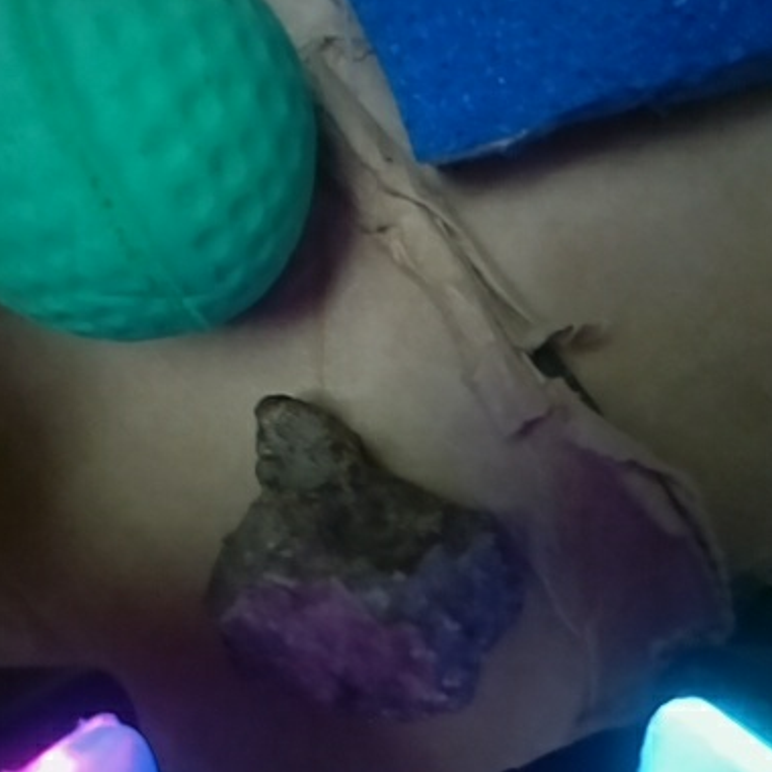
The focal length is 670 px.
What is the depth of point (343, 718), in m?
0.106
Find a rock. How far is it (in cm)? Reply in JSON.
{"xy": [365, 582], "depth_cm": 6.8}
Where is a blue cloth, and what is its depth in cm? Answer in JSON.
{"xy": [653, 43], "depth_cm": 6.2}
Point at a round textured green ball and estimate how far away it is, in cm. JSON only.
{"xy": [108, 152], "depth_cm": 5.2}
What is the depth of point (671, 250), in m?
0.086
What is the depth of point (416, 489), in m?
0.085
